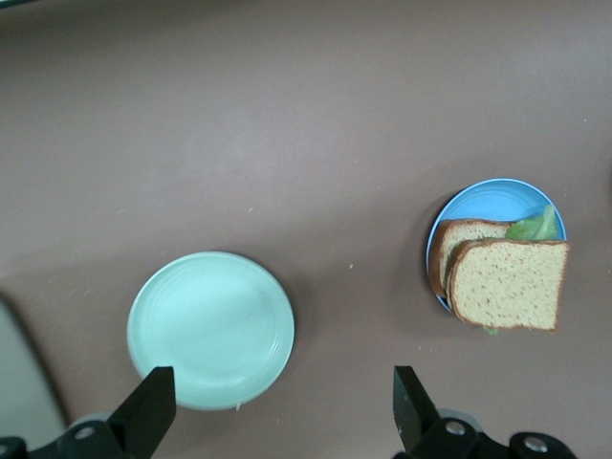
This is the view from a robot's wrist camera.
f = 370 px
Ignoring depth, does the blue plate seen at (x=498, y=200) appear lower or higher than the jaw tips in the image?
In the image, the blue plate seen at (x=498, y=200) appears higher than the jaw tips.

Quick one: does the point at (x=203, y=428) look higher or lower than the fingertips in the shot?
In the shot, the point at (x=203, y=428) appears lower than the fingertips.

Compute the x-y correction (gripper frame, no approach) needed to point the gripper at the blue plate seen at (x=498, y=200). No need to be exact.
It's 0.26 m to the right and 0.08 m up.

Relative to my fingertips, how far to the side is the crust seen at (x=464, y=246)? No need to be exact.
Around 0.19 m to the right.

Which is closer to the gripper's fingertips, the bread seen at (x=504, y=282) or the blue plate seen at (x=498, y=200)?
The nearer one: the bread.

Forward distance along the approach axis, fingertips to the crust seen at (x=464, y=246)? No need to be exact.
Still 0.28 m.

